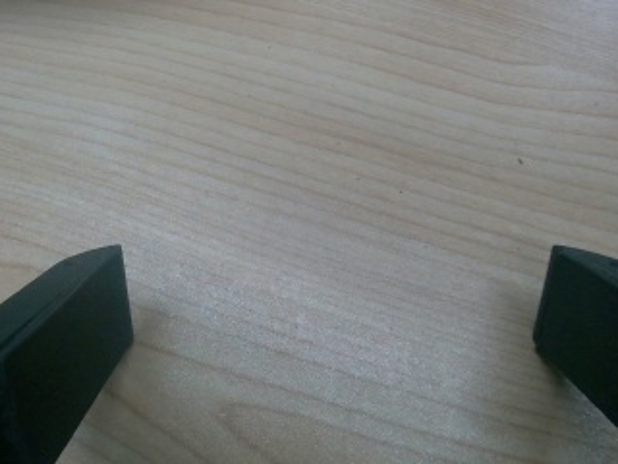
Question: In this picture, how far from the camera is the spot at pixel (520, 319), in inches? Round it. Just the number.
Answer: 4

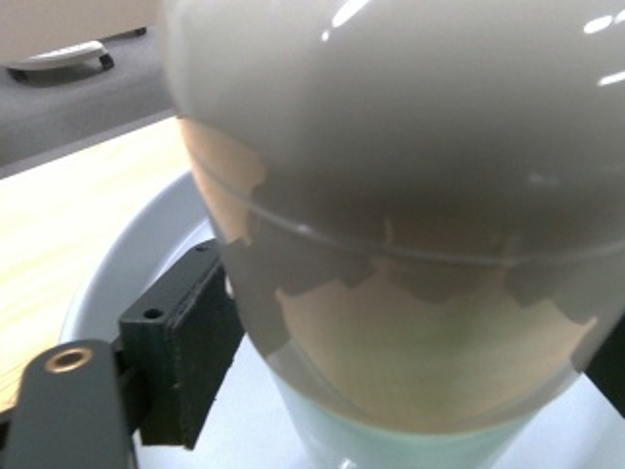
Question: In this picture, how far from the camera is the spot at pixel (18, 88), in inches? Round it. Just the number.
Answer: 67

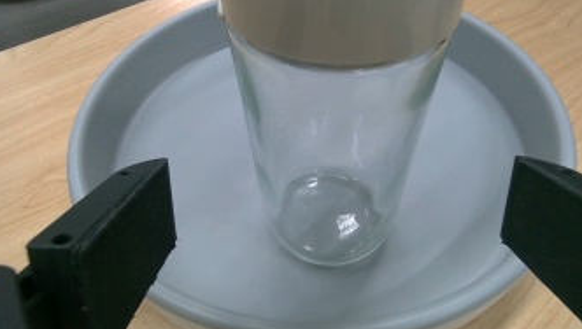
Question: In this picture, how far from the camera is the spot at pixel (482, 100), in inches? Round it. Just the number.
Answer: 9

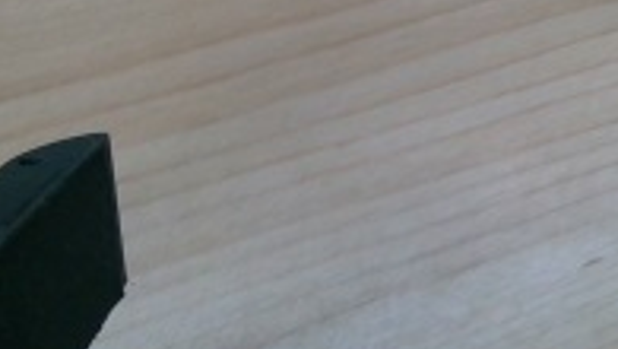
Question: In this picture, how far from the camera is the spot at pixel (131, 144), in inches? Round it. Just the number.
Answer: 6

